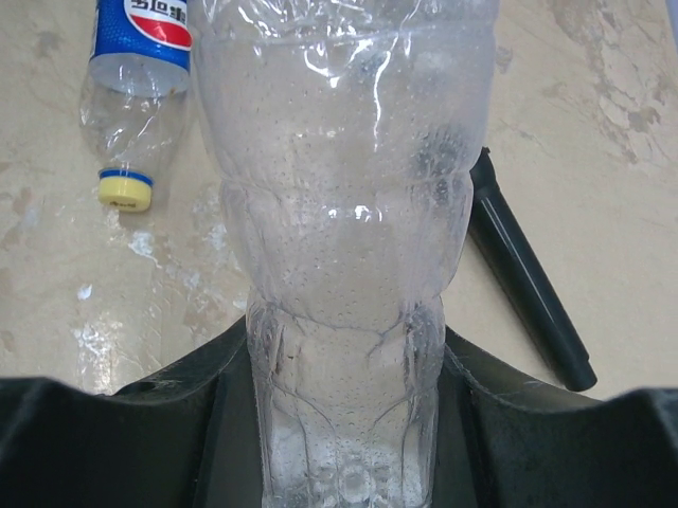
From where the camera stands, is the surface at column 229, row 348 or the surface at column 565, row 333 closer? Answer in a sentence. The surface at column 229, row 348 is closer to the camera.
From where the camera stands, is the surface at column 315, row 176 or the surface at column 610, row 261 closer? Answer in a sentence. The surface at column 315, row 176 is closer to the camera.
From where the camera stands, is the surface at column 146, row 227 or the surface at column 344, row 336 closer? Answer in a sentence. The surface at column 344, row 336 is closer to the camera.
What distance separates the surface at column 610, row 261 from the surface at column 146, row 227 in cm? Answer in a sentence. It's about 40.0 centimeters.
